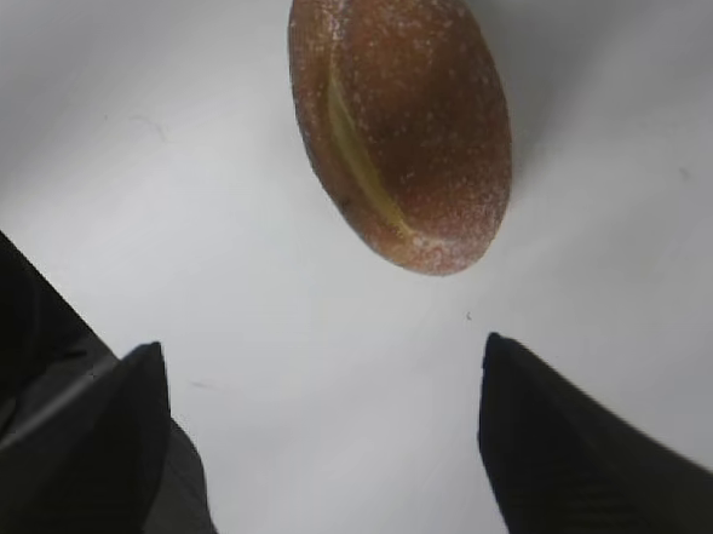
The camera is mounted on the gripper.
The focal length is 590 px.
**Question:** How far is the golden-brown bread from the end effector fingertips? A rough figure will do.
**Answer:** 83 mm

